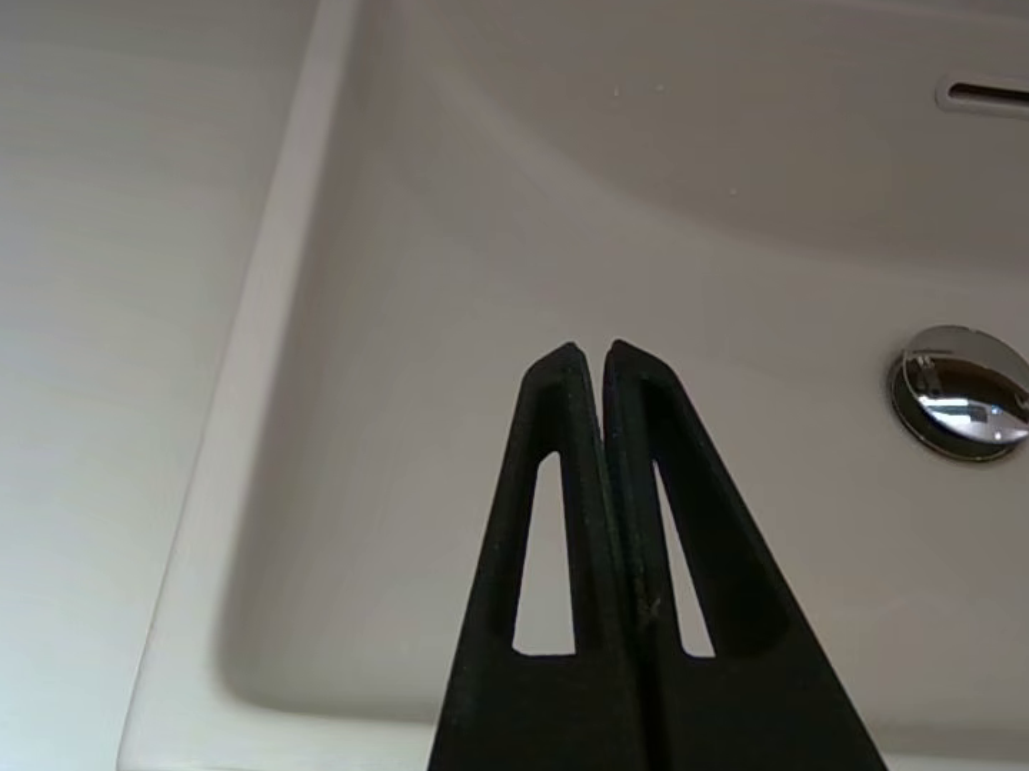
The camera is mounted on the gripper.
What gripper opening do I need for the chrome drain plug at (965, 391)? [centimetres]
Around 6.8 centimetres.
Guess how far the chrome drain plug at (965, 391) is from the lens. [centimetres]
Around 43.0 centimetres.
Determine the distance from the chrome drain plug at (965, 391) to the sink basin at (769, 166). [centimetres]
Around 14.1 centimetres.
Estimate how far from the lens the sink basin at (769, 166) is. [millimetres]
Around 445 millimetres.
